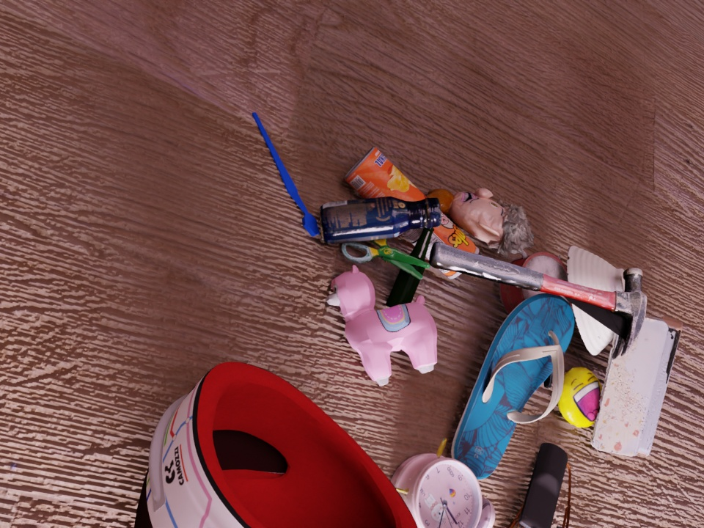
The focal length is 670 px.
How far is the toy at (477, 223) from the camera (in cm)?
100.8
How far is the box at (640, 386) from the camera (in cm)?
104.3
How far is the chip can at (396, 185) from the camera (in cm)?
95.8
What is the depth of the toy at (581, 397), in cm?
103.9
